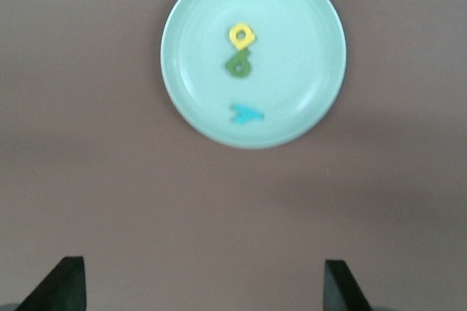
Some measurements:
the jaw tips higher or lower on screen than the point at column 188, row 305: higher
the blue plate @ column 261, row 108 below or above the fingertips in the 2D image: above
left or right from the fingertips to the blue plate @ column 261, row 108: right
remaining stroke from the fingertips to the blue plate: 31 cm
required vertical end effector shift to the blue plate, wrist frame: up by 4 cm
